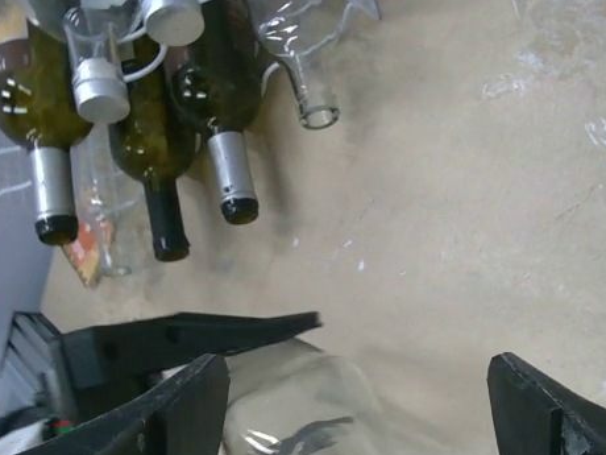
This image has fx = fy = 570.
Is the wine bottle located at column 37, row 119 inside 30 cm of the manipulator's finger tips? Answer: no
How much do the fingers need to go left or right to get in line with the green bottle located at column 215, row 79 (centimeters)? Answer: 11.4 cm to the left
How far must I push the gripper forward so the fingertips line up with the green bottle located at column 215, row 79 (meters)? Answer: about 0.333 m
